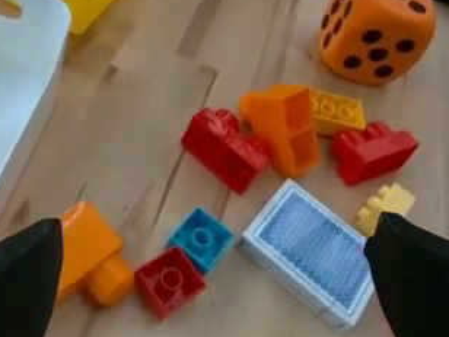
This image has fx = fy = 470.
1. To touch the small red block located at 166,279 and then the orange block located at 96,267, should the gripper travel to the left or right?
left
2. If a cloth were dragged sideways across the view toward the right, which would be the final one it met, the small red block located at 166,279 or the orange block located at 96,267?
the small red block
